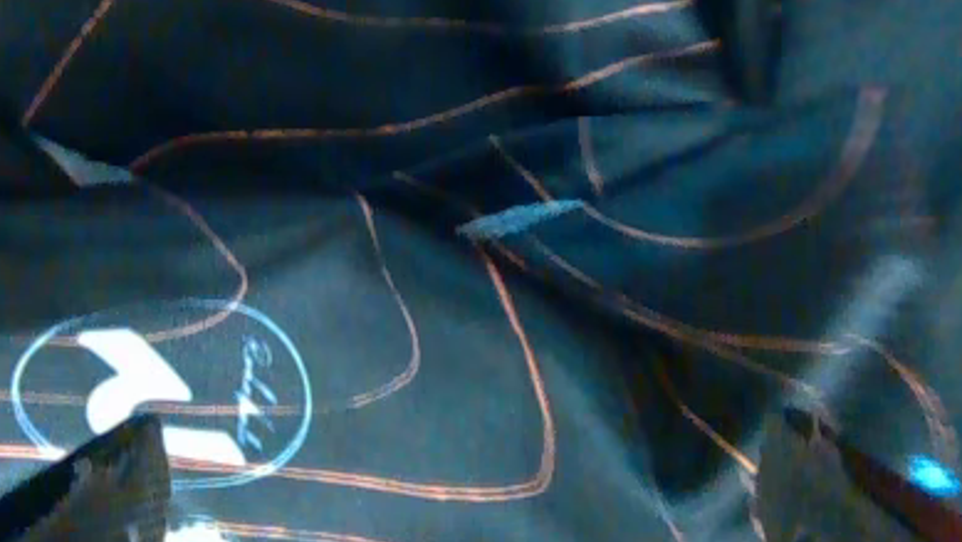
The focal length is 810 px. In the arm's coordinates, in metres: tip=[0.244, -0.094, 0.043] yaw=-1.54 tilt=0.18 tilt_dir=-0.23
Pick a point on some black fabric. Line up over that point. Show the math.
Black fabric: pixel (527, 206)
Where the gripper would land: (444, 303)
Error right in the image ≈ 0.014 m
Error up in the image ≈ 0.020 m
Image right, in the arm's axes = (cos(yaw), sin(yaw)) = (cos(-1.54), sin(-1.54)) = (0.031, -1.000)
Image up, in the arm's axes = (-sin(yaw), cos(yaw)) = (1.000, 0.031)
Move = error right · image right + error up · image up = 0.014 · (0.031, -1.000) + 0.020 · (1.000, 0.031) = (0.020, -0.013) m
Goal = tip + move = (0.244, -0.094) + (0.020, -0.013) = (0.264, -0.107) m
Distance to move = √(0.020² + (-0.013)²) = 0.024 m
Already lined up (within 0.02 m)? 0.024 ≥ 0.02, so no
